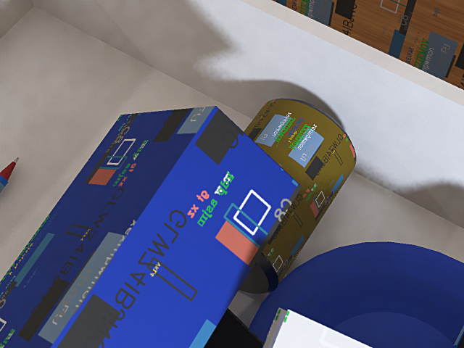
Input: Depth reading at the point at x=344, y=122? Report lengths in inches.
Output: 20.9 inches
Input: Depth reading at the point at x=17, y=62? Report lengths in inches.
Output: 24.3 inches
Input: Depth reading at the point at x=10, y=4? Report lengths in inches.
Output: 24.4 inches
Input: Depth reading at the point at x=54, y=59? Report lengths in inches.
Output: 24.4 inches
Input: Depth reading at the point at x=263, y=36? Report lengths in inches.
Output: 20.1 inches
Input: Depth reading at the point at x=334, y=143? Report lengths in inches.
Output: 19.7 inches
Input: Estimate the distance that separates the point at x=54, y=59 and the point at x=344, y=122. Report lengths in inches.
Output: 9.3 inches
